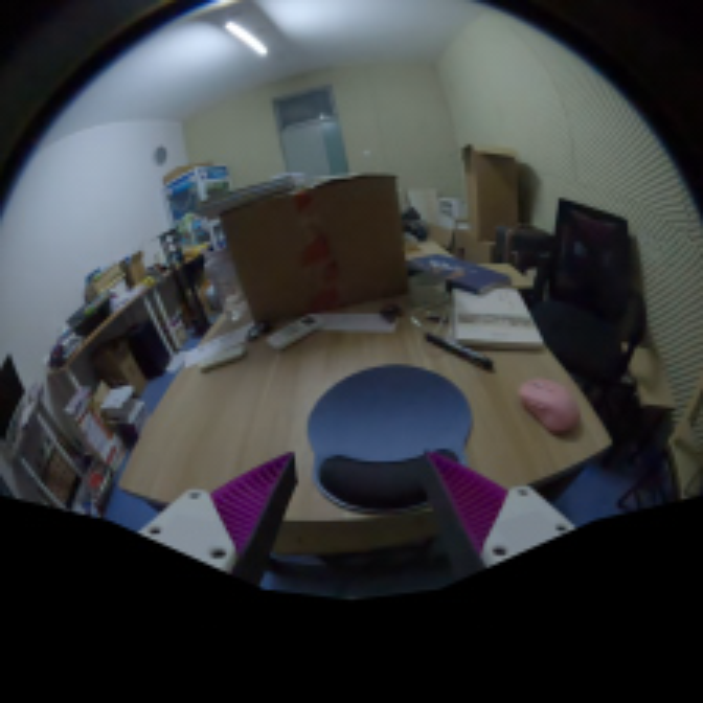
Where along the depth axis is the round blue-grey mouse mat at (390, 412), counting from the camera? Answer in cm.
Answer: 37.8 centimeters
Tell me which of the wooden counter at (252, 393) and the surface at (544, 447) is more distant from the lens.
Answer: The wooden counter at (252, 393)
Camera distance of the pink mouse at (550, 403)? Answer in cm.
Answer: 29.1 centimeters
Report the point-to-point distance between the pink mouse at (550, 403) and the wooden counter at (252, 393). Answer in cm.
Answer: 48.1 centimeters
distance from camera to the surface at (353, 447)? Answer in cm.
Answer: 34.0 centimeters
